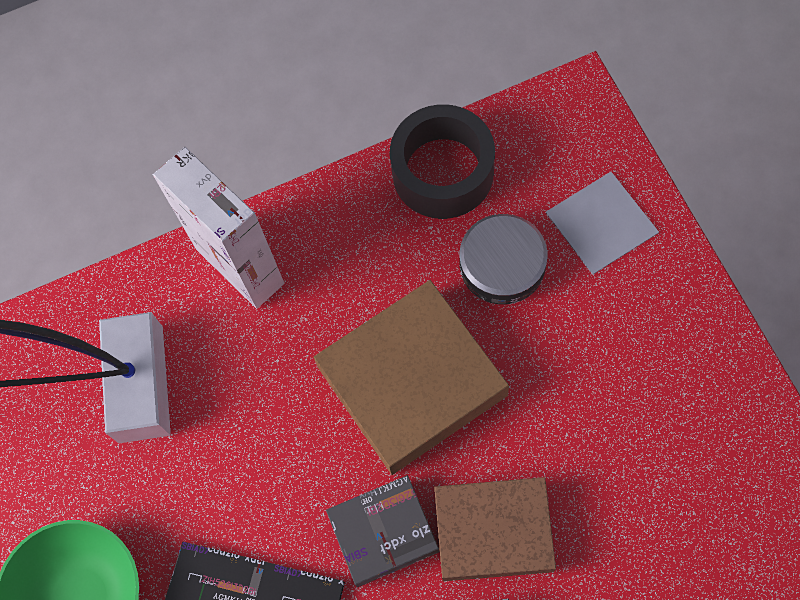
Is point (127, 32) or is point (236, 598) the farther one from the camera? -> Probably point (127, 32).
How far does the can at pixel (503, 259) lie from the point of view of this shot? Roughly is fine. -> 110 cm, roughly.
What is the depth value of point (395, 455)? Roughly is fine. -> Somewhere near 104 cm.
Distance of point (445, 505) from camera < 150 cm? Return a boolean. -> True
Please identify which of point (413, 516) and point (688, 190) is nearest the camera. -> Looks like point (413, 516).
